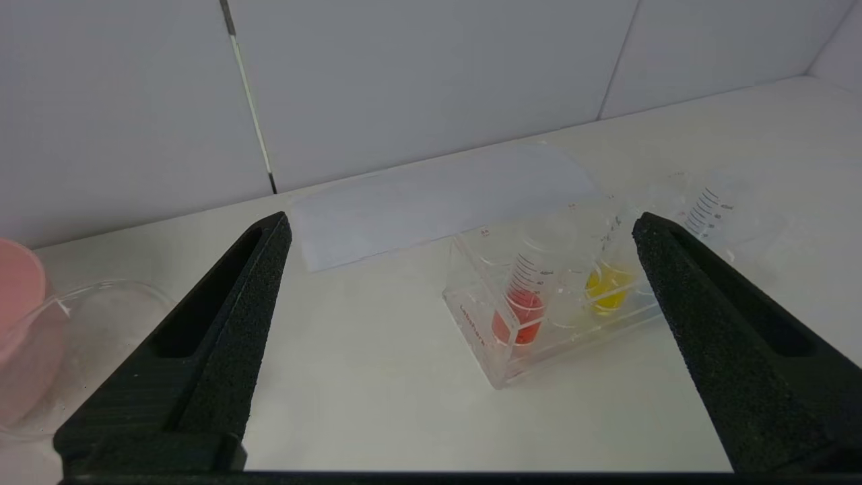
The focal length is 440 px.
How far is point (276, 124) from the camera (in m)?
0.387
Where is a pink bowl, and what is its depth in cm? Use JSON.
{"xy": [31, 331], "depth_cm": 21.0}
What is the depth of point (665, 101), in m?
0.580
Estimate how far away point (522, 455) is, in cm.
27.3
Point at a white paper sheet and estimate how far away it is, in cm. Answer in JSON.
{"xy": [405, 206], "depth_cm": 42.1}
